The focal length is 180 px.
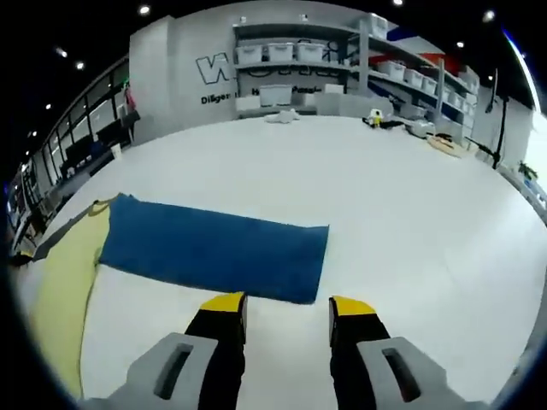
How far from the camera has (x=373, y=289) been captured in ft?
0.447

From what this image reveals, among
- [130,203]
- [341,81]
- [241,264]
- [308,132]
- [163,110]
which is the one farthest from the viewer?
[341,81]

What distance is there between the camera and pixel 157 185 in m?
0.313

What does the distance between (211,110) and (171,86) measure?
753 millimetres

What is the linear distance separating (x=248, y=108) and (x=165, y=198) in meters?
1.866

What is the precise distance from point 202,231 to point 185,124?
9.040ft

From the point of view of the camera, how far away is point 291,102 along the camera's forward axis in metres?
2.094

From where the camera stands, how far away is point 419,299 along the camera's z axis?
0.118 meters

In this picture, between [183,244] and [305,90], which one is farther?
[305,90]

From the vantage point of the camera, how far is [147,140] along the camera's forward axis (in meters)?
1.730

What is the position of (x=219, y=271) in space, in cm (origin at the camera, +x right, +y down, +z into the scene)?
(-6.1, 5.4, 15.7)

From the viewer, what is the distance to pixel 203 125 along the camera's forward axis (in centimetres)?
224.7

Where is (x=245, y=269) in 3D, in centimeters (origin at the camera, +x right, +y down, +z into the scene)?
(-3.5, 5.1, 15.8)

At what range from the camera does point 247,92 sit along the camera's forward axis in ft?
6.772

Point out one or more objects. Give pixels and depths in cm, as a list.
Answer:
- white tabletop (410, 196): 24.7 cm
- blue sleeve (214, 248): 18.0 cm

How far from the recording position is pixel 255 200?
9.83 inches

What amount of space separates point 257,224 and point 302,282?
3.55 inches

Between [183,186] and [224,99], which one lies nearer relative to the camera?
[183,186]
